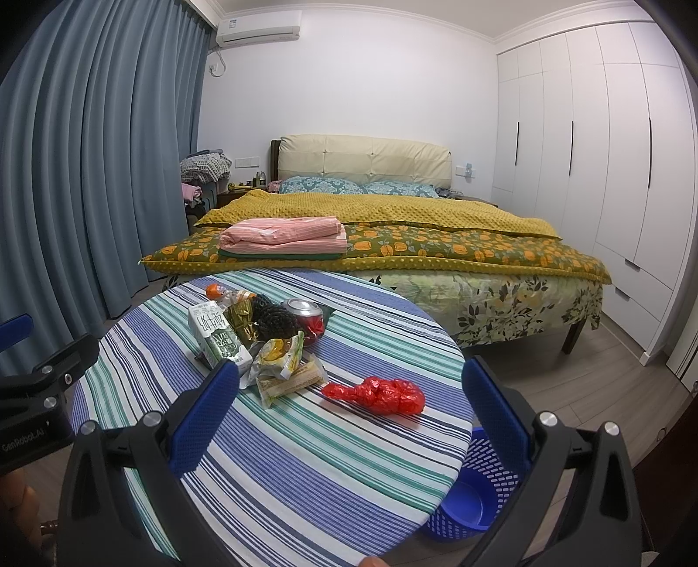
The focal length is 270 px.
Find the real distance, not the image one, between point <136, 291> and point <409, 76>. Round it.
305 cm.
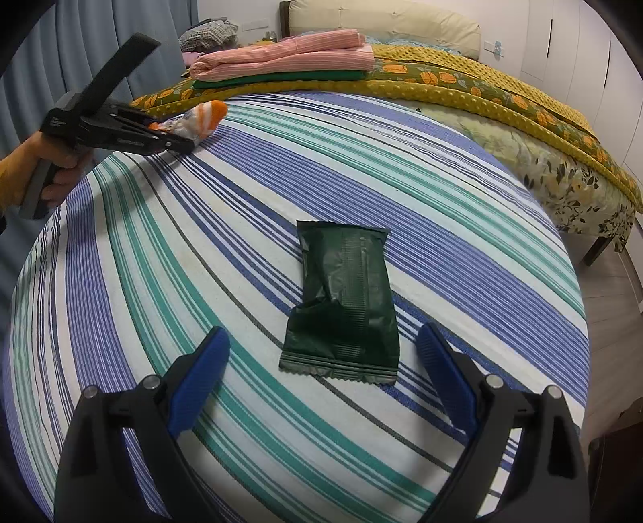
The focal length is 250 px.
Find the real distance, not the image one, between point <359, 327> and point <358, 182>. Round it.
12 cm.
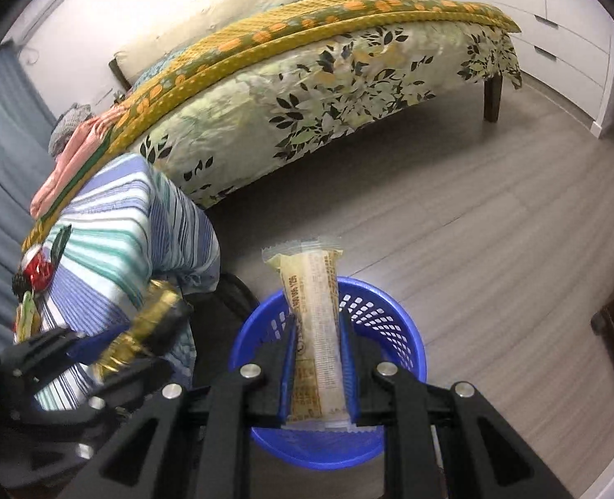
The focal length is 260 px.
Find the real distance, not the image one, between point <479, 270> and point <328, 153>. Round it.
62 cm.
